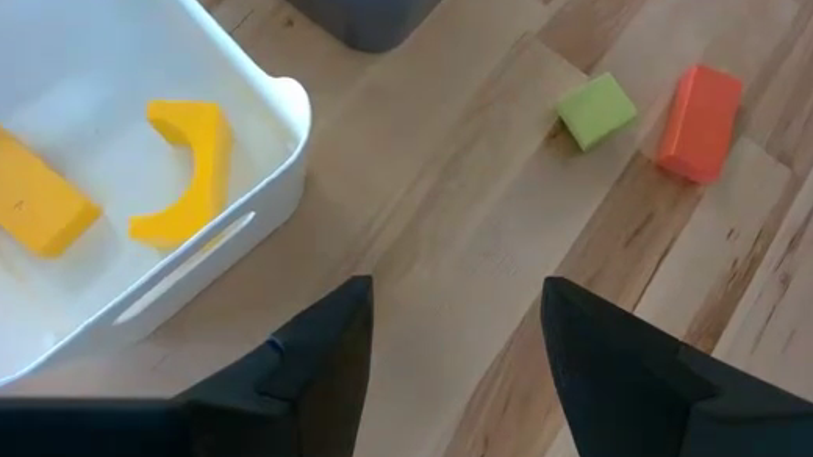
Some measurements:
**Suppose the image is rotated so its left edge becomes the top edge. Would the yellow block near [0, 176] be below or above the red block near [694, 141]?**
above

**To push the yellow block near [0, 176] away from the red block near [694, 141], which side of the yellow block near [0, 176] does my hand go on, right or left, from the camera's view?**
right

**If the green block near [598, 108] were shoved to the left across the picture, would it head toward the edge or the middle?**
the middle

